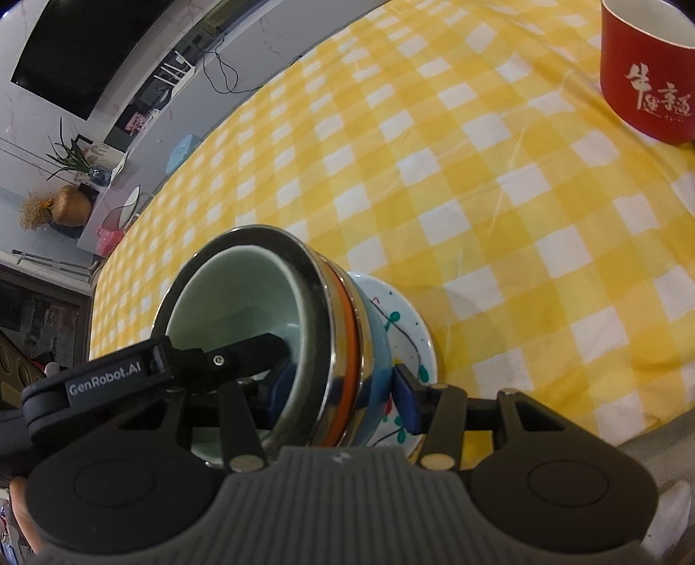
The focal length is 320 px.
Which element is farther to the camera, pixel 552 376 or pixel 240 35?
pixel 240 35

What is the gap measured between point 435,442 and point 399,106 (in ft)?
0.975

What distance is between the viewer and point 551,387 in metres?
0.151

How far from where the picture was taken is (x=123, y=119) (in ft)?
5.107

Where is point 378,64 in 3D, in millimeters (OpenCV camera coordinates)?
(41, -264, 309)

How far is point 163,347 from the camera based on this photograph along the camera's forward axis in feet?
0.361

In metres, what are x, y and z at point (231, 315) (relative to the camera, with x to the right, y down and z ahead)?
(-0.053, 0.011, 0.151)

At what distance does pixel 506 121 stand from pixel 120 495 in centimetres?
29.1

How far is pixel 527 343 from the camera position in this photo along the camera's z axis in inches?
6.54

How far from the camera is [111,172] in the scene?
1.722 m

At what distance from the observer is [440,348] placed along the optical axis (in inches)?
7.69

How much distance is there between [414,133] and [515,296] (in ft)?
0.537

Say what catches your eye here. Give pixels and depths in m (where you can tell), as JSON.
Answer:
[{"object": "blue bowl", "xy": [376, 360]}, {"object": "green bowl", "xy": [239, 304], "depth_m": 0.149}]

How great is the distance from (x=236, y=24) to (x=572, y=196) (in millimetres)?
1870

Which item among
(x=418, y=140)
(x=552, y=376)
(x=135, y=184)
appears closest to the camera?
(x=552, y=376)

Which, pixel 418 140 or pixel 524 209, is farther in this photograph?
pixel 418 140

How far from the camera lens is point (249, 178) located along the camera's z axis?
37.6 centimetres

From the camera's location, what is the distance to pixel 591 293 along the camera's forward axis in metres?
0.150
